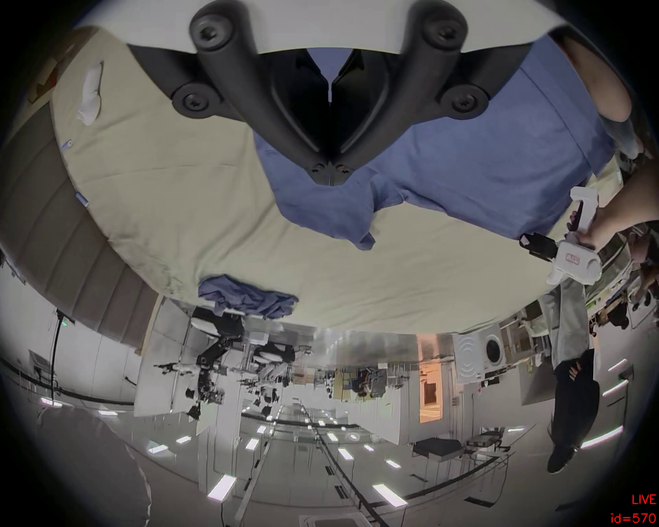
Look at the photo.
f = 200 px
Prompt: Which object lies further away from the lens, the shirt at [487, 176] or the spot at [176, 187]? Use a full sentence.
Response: Out of the shirt at [487, 176] and the spot at [176, 187], the one further from the camera is the spot at [176, 187].

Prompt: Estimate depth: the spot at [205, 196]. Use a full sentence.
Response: The distance from the camera to the spot at [205, 196] comes out to 0.311 meters.

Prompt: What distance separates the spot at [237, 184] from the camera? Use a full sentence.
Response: The distance from the camera to the spot at [237, 184] is 0.291 meters.

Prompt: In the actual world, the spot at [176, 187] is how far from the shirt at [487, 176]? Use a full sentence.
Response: From the spot at [176, 187] to the shirt at [487, 176] it is 0.556 meters.

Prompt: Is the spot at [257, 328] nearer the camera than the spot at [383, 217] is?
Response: nope

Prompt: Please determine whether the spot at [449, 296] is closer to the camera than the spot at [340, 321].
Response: yep

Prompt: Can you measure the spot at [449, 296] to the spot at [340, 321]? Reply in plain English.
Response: Straight-line distance, the spot at [449, 296] to the spot at [340, 321]: 0.453 meters.

